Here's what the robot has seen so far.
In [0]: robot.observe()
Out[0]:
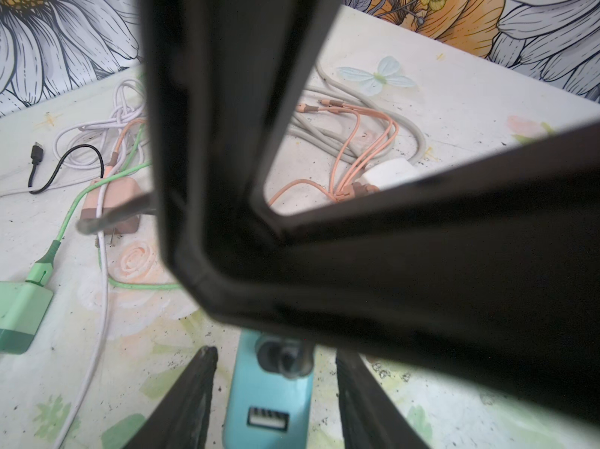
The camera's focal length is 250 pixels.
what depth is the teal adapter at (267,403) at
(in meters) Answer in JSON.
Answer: {"answer_m": 0.077}
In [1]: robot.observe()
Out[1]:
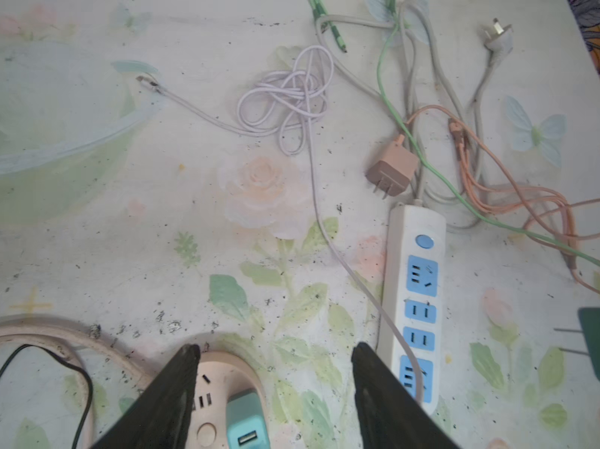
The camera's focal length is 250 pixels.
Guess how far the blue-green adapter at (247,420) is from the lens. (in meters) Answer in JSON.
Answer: {"answer_m": 0.169}
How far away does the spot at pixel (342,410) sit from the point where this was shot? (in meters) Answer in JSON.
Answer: {"answer_m": 0.257}
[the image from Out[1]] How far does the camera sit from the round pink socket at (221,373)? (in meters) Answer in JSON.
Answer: {"answer_m": 0.210}
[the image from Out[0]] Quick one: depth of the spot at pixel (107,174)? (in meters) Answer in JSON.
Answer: {"answer_m": 0.257}
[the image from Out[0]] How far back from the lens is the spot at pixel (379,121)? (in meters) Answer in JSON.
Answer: {"answer_m": 0.336}
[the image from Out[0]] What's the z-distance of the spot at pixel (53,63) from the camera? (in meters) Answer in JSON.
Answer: {"answer_m": 0.345}
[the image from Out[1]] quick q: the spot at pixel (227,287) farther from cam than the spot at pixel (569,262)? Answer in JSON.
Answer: {"answer": false}
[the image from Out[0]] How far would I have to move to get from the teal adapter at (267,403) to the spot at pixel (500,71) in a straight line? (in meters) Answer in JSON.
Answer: {"answer_m": 0.529}
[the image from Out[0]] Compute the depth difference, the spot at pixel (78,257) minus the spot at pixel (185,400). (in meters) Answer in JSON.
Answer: {"answer_m": 0.148}
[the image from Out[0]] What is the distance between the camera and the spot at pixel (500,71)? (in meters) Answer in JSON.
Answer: {"answer_m": 0.409}
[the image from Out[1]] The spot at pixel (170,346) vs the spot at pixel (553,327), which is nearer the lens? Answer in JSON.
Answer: {"answer": "spot at pixel (170,346)"}
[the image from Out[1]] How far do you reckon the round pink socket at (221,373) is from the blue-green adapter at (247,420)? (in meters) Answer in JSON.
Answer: {"answer_m": 0.051}
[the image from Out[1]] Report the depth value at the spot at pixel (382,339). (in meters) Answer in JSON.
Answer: {"answer_m": 0.269}
